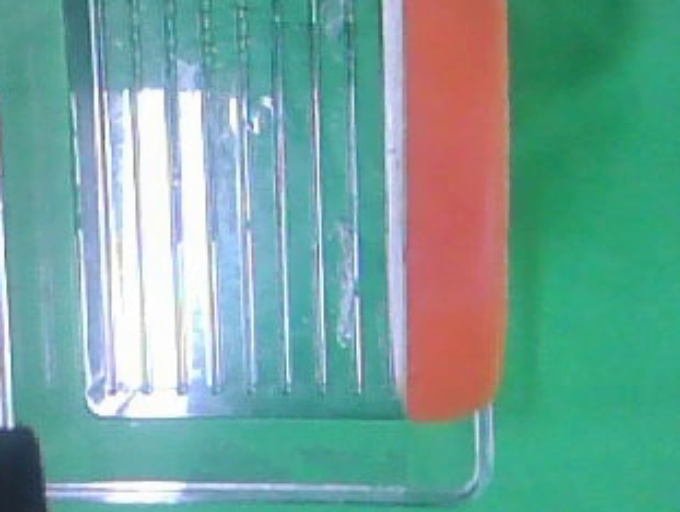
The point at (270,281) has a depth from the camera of 35 centimeters.
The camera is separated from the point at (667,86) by 33 centimeters.
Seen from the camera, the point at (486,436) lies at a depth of 34 centimeters.
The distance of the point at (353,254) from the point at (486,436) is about 7 centimeters.
